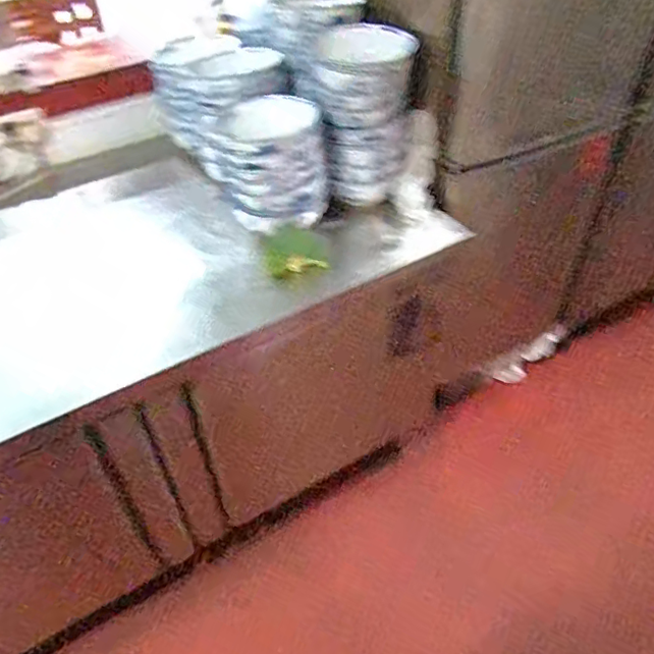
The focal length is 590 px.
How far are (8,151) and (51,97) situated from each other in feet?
0.56

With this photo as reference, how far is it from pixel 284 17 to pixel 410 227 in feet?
1.74

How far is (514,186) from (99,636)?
49.73 inches

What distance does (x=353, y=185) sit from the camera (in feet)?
3.97

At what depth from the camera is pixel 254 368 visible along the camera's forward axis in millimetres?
1148

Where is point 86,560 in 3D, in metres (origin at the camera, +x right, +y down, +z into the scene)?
(-0.443, 0.430, 1.077)

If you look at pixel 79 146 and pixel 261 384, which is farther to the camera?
pixel 79 146

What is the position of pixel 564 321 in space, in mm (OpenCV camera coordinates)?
(782, -18, 1926)

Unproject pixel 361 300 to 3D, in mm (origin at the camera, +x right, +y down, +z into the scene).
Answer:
(71, -56, 1214)

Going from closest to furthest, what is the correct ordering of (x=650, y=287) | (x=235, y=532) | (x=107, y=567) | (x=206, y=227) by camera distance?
(x=107, y=567), (x=235, y=532), (x=206, y=227), (x=650, y=287)

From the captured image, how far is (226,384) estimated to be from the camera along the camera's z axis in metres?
1.12

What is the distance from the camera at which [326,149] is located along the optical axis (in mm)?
1129

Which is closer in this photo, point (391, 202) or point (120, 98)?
point (391, 202)

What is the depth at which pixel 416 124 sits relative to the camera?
47.59 inches

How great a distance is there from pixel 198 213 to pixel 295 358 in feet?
1.44

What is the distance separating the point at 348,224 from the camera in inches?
49.40

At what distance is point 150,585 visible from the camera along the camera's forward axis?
117.2 cm

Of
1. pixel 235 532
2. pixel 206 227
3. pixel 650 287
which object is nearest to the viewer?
pixel 235 532

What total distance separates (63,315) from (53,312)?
2.4 cm

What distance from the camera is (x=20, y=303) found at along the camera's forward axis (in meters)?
1.27

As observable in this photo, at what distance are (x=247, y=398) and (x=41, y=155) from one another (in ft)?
2.57

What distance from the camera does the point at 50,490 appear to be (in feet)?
3.30

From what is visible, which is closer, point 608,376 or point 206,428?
point 206,428
